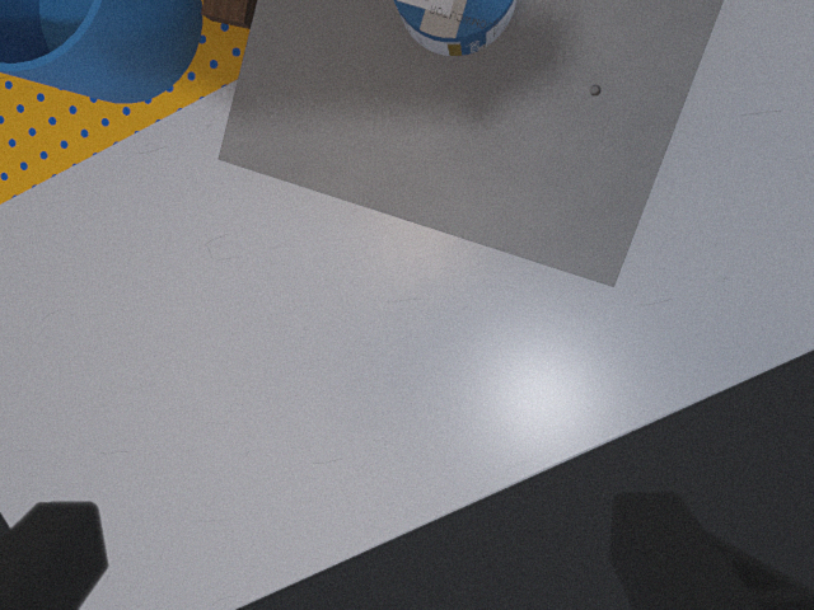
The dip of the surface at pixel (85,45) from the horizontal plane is 90 deg.
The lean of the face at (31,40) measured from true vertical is 0 deg.
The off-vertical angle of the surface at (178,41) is 0 deg.
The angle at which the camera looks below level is 79 deg.
